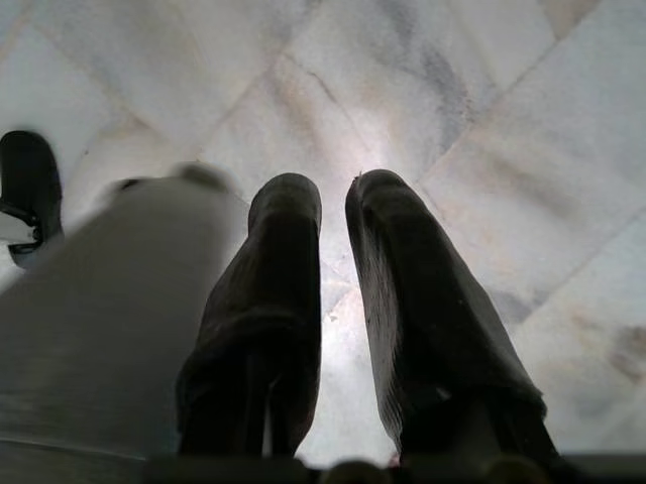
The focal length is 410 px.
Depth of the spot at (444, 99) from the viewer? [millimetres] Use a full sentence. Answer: The spot at (444, 99) lies at roughly 614 millimetres from the camera.
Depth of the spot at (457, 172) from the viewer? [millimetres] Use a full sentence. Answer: The spot at (457, 172) lies at roughly 640 millimetres from the camera.
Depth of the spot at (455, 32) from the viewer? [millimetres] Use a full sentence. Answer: The spot at (455, 32) lies at roughly 599 millimetres from the camera.
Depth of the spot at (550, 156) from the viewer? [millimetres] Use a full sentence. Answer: The spot at (550, 156) lies at roughly 651 millimetres from the camera.
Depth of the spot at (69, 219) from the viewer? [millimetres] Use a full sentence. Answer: The spot at (69, 219) lies at roughly 578 millimetres from the camera.
